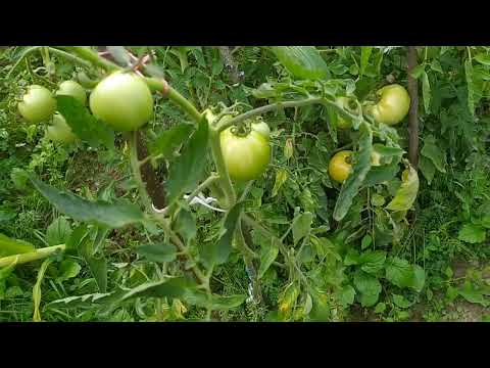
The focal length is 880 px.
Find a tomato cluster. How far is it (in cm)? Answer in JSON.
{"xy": [104, 104], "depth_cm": 93.5}
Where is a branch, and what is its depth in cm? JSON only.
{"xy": [412, 109], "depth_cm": 183.1}
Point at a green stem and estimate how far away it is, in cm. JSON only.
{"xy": [283, 106], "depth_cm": 104.6}
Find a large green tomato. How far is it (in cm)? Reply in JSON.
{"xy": [123, 101], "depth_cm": 92.6}
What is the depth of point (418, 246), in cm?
210.5
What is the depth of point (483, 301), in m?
2.009
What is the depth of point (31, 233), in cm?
226.0
